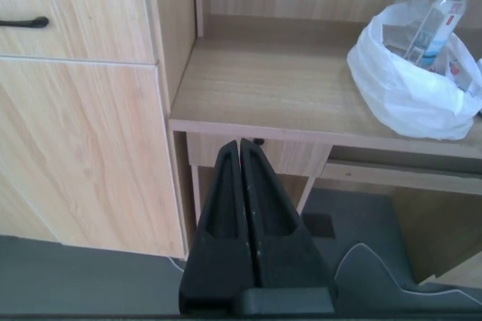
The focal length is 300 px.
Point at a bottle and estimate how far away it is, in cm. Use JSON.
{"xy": [448, 9], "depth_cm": 50.2}
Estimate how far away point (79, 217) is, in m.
0.78
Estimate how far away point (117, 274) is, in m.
0.93
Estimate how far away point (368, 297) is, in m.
0.94
